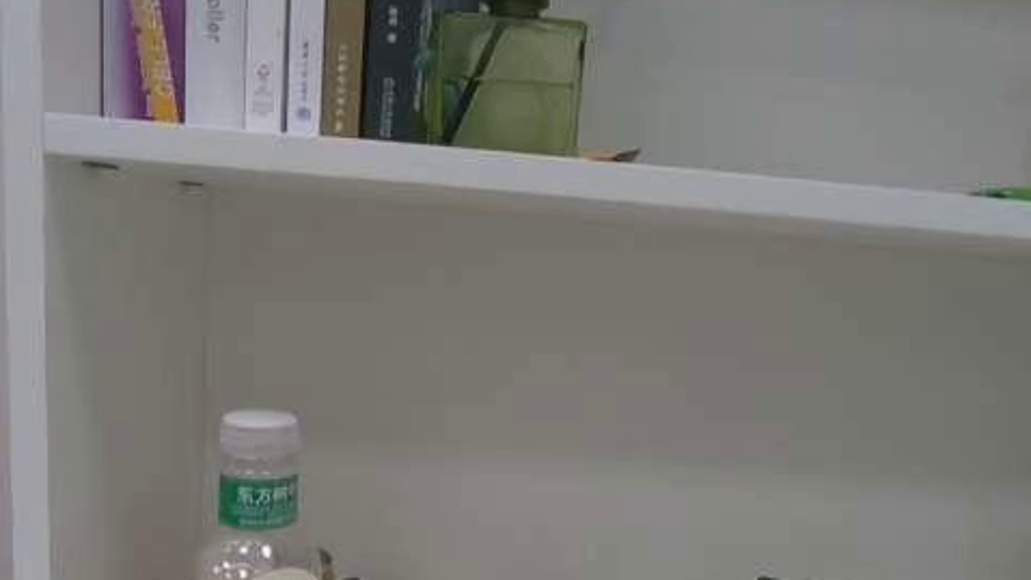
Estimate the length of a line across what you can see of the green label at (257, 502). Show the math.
Physical size ≈ 3.9 cm
Edge pixels: (218, 502), (296, 502)
Apparent size = 296 - 218 = 78 px
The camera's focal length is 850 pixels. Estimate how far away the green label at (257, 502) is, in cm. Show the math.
Distance = focal length * physical size / apparent size = 850 * 3.9 / 78 = 42.5 cm
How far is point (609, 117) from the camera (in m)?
0.627
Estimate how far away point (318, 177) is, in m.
0.409
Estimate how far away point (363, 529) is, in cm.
67.5
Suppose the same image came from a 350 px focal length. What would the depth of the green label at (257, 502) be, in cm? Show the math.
Distance = focal length * physical size / apparent size = 350 * 3.9 / 78 = 17.5 cm
